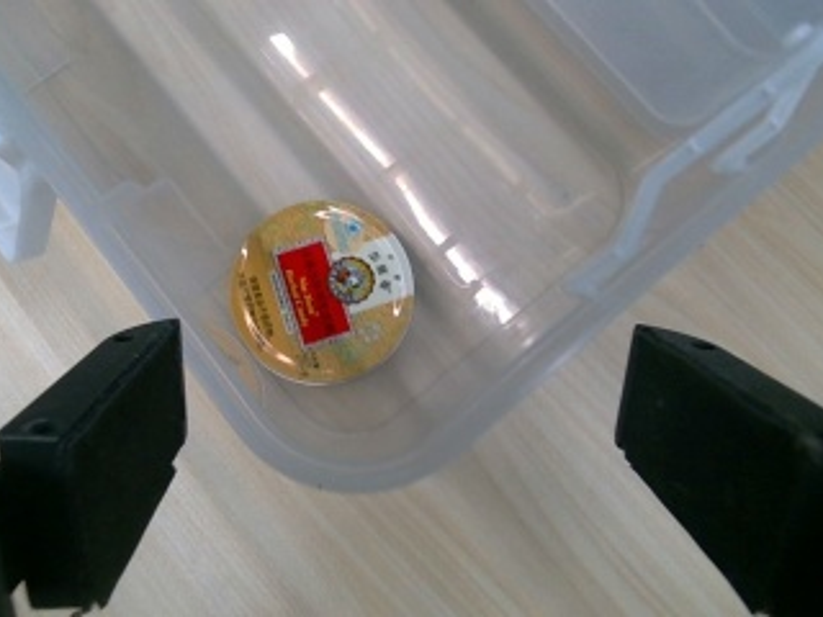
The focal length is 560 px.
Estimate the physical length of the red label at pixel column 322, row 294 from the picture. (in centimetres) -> 3.6 cm.
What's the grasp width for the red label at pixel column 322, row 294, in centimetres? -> 1.5 cm.
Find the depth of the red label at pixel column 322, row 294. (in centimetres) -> 20.9 cm.
